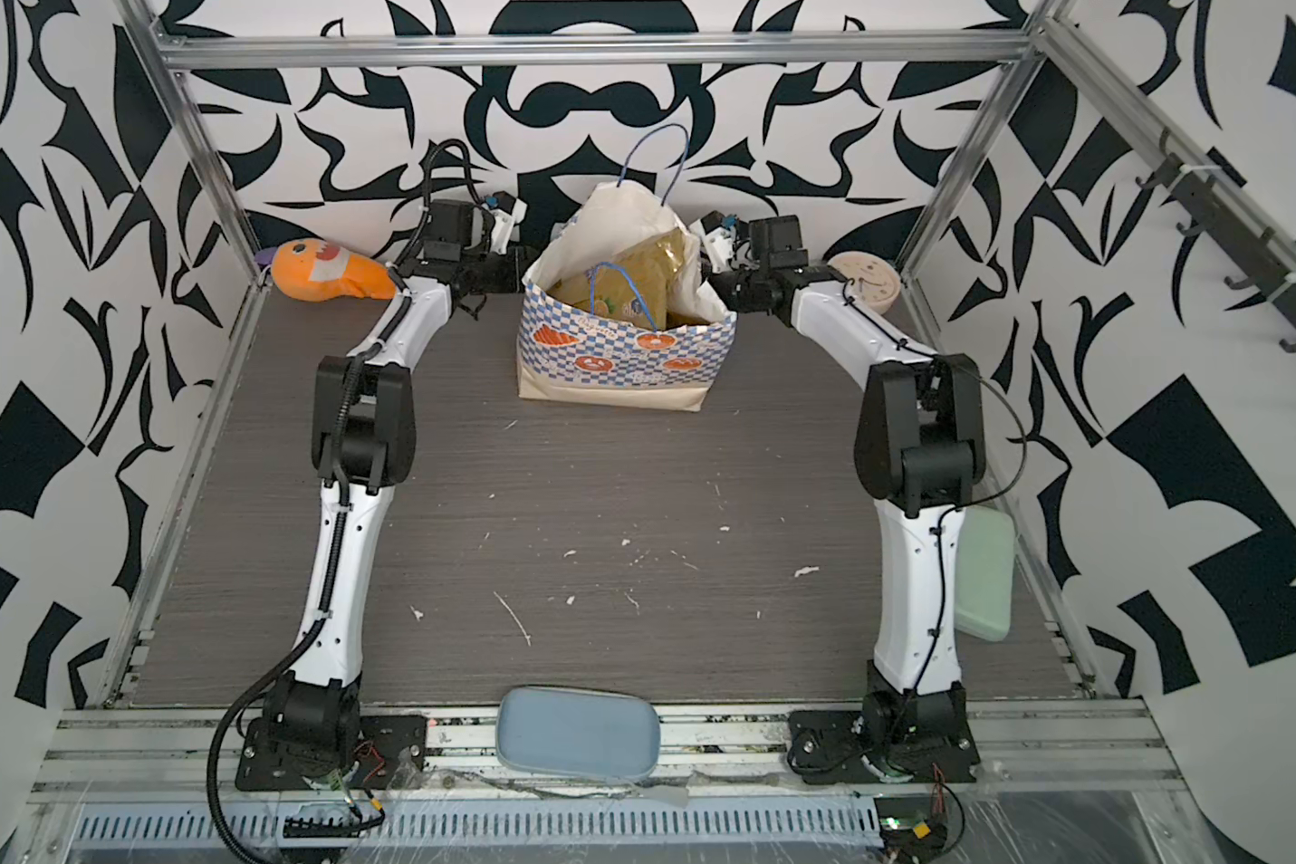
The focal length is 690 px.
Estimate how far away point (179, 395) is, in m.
1.04
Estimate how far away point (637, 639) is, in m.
0.84
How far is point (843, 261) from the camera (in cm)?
120.3
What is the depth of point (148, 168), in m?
0.97
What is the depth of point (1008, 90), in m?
0.99
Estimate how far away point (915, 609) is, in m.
0.64
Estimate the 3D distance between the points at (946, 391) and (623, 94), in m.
0.63
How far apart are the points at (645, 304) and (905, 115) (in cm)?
53.8
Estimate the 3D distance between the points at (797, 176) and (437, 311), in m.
0.68
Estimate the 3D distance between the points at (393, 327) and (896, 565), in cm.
55.7
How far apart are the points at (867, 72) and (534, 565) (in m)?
0.85
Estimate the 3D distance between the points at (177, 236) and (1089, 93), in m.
1.25
